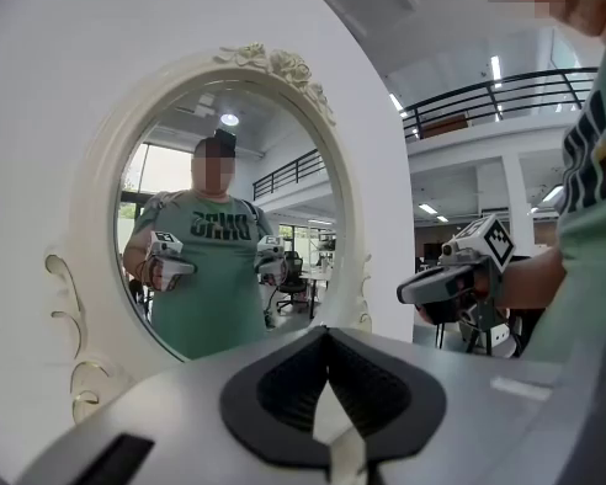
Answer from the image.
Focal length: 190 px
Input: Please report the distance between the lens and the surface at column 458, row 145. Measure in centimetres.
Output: ~194.6 cm
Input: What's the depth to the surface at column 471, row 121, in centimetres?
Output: ~198.5 cm
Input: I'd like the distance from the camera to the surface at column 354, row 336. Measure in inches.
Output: ~3.7 in
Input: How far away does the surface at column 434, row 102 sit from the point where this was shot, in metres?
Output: ~2.377 m
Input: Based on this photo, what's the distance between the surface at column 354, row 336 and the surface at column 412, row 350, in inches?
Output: ~1.3 in
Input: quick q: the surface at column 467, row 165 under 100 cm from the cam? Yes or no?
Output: no
